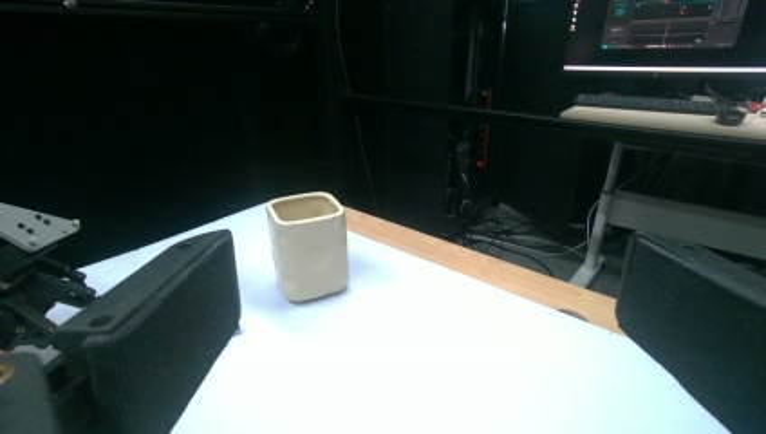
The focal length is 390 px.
**How wide is the cup where the fingers would close on it? (Unit: inches) Roughly is fine. Format: JSON**
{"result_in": 3}

**What is the maximum extent of the cup? (Unit: inches) Roughly is fine. Format: JSON**
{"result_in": 5}

**How much is the distance from the cup at column 308, row 246 to the monitor at column 674, row 31? (Unit: inches) Roughly is fine. Format: JSON**
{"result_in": 60}

